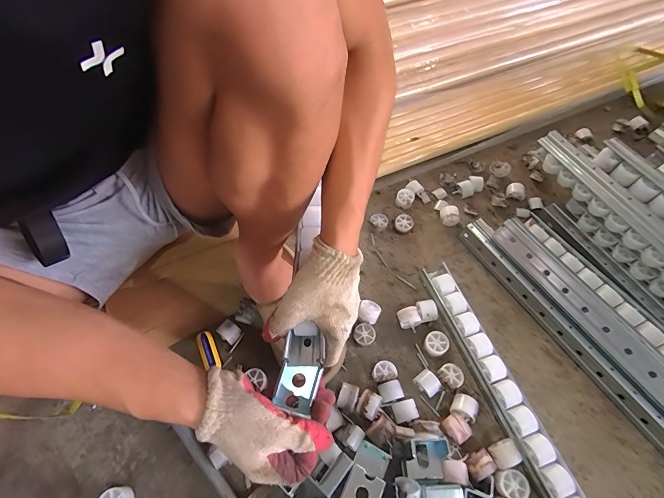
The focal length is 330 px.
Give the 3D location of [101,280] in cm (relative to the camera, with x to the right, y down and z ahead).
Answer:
(-32.6, 4.5, 46.8)

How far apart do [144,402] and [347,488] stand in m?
0.268

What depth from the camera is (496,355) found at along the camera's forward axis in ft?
1.611

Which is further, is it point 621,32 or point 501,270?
point 621,32

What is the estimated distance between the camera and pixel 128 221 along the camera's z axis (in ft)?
1.436

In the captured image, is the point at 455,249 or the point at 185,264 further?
the point at 455,249

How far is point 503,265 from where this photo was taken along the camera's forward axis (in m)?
0.578

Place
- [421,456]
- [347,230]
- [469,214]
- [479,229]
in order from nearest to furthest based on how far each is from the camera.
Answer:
[347,230]
[421,456]
[479,229]
[469,214]

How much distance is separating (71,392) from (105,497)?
0.783 feet

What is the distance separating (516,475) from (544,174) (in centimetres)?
57.5

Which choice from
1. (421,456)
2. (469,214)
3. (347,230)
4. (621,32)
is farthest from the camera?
(621,32)

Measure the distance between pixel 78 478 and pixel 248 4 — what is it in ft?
1.944

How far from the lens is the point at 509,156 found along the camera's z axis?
0.773m

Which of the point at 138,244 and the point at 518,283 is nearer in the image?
the point at 138,244

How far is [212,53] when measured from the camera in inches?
8.12

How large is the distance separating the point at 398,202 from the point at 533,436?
437 millimetres

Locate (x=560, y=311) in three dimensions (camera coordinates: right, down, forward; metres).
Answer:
(0.362, 0.098, 0.525)

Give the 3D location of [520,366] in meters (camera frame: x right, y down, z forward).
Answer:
(0.295, 0.184, 0.521)

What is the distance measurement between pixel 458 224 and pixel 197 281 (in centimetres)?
50.2

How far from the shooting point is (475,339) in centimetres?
50.3

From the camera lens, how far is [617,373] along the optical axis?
47.8 cm

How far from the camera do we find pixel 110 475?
0.447m

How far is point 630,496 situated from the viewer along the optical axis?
0.438 metres
